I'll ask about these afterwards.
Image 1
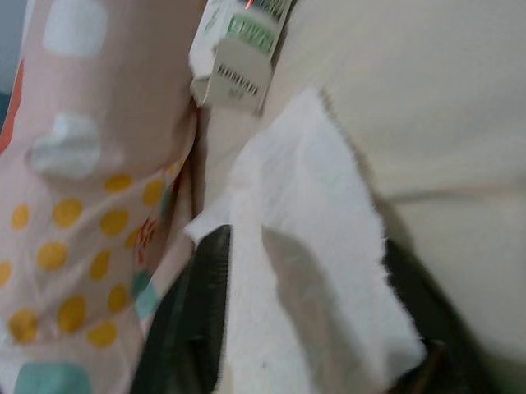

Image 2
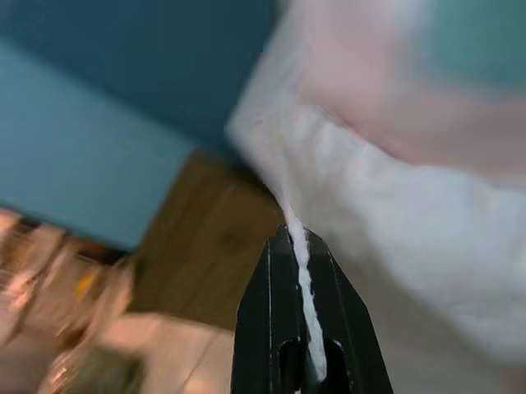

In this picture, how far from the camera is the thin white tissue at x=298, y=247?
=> 3.3 in
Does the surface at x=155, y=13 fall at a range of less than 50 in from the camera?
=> Yes
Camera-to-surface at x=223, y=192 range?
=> 32.0 in
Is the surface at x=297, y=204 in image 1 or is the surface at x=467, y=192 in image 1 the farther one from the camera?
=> The surface at x=297, y=204 in image 1
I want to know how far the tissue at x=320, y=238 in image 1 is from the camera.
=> 4.5 in
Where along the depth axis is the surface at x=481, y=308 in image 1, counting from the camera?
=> 3.1 in
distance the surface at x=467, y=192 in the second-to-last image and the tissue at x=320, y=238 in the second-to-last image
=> 1.9 in
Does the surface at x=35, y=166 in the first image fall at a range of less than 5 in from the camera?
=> No
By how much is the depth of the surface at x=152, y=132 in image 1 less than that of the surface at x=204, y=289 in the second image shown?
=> 25.0 in
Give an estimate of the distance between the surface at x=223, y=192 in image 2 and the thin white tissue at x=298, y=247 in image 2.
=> 29.0 in
